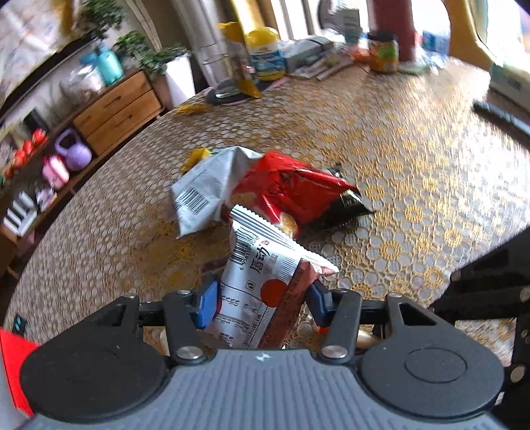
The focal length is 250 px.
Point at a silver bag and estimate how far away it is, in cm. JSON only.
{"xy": [205, 192], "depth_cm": 23.8}
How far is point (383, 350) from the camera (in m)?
0.055
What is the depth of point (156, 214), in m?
0.290
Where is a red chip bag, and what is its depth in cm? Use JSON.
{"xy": [291, 192], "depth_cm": 17.9}
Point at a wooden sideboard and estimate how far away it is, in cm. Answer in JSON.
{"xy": [116, 109], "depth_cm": 115.0}
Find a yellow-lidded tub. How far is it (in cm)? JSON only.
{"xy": [266, 55], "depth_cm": 38.6}
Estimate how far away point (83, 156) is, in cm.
114.4
